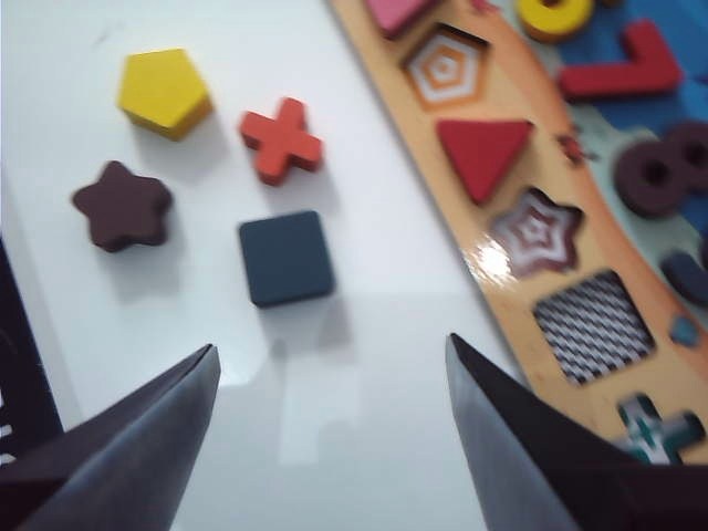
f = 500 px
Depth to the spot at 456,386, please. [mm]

~110 mm

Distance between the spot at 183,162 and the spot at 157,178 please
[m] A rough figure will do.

~0.01 m

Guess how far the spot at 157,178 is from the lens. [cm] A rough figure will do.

~19 cm

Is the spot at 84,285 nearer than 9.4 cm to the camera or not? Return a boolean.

false

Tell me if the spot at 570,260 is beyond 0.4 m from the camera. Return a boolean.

false

